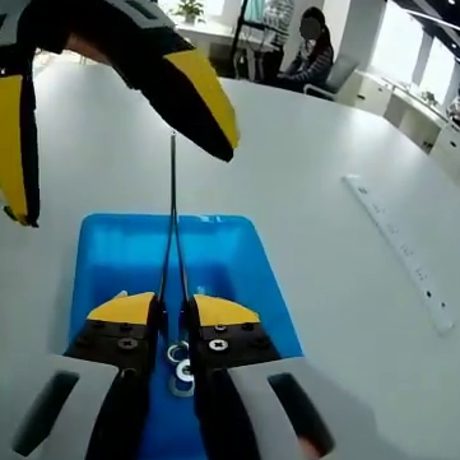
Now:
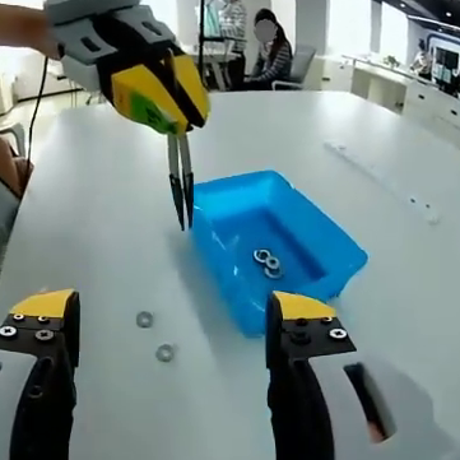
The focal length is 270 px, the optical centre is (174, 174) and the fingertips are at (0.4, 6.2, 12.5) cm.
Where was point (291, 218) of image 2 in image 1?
[246, 289]
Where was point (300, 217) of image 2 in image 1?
[256, 291]
